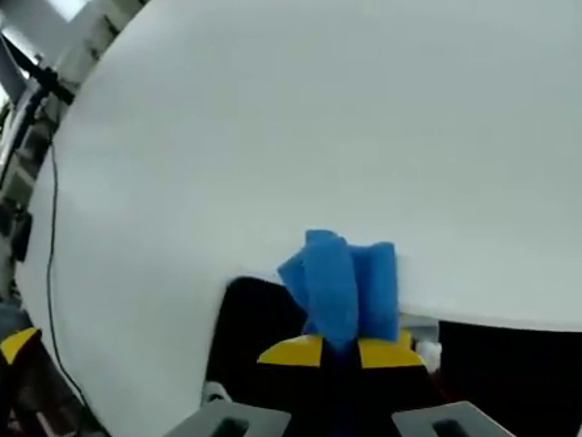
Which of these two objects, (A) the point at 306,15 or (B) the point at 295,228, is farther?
(A) the point at 306,15

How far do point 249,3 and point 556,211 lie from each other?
431 millimetres

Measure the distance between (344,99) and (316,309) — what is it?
0.513 feet

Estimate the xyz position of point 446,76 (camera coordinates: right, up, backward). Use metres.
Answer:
(0.117, 0.111, -0.169)

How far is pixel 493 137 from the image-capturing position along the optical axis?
14.4cm

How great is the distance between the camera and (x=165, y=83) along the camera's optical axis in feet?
0.985

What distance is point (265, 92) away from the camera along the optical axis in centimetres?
22.5

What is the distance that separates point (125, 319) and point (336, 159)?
23.0 centimetres

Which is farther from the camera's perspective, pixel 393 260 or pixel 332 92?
pixel 332 92

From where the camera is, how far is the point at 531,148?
0.130 metres

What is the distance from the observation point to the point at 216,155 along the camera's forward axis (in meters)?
0.220

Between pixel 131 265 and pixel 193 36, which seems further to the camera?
pixel 193 36

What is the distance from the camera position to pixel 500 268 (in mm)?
122

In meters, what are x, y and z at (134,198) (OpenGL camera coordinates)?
(-0.160, 0.019, -0.247)

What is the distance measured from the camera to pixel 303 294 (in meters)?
0.124

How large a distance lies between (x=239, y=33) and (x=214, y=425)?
360mm

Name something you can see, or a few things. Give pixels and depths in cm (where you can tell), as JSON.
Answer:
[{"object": "table", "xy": [391, 114], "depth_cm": 17.5}, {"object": "mirror", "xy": [522, 383]}, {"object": "cloth", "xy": [340, 281], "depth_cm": 10.7}, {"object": "thin cable", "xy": [51, 255]}]

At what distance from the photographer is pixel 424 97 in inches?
6.71
